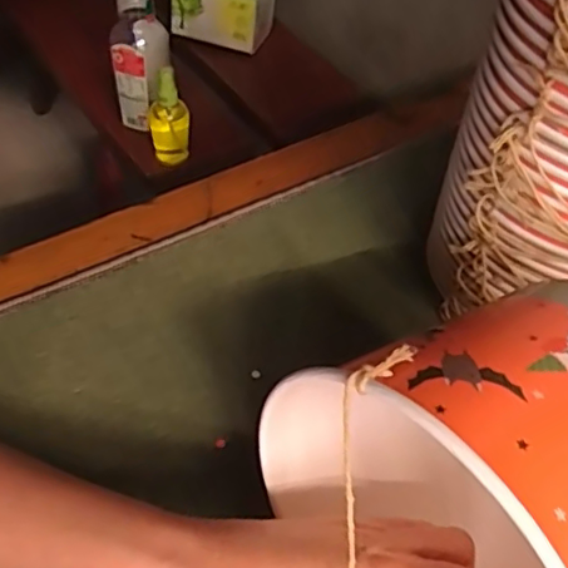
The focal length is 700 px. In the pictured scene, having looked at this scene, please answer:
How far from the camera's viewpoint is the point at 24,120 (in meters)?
1.642

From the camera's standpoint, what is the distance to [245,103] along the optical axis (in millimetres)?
1059

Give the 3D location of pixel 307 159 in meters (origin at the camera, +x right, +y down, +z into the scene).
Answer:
(0.019, -0.098, 0.550)

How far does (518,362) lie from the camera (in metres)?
0.250

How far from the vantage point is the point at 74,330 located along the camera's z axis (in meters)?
0.428

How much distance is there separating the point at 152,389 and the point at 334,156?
0.250 metres

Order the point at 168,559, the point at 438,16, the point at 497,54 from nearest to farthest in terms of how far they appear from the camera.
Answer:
the point at 168,559 → the point at 497,54 → the point at 438,16

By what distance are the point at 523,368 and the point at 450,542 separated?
0.108 meters

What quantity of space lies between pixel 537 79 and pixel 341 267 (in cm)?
19.0

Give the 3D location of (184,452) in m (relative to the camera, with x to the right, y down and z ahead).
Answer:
(-0.054, 0.092, 0.382)

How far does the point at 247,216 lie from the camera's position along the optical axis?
1.645 ft

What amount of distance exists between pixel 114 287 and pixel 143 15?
0.478 meters

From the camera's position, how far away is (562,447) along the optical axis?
224 mm

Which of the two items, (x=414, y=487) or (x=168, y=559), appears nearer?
(x=168, y=559)

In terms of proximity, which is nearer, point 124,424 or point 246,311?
point 124,424

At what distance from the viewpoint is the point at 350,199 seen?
51.4cm

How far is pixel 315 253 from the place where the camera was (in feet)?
1.564

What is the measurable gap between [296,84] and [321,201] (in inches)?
22.87

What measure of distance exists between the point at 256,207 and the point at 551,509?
34.0cm

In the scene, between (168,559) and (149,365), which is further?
(149,365)

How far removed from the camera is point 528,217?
362 mm

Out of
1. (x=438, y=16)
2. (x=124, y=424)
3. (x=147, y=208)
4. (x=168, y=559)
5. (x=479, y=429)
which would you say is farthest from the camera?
(x=438, y=16)

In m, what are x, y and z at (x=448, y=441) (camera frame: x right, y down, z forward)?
(0.049, 0.047, 0.210)
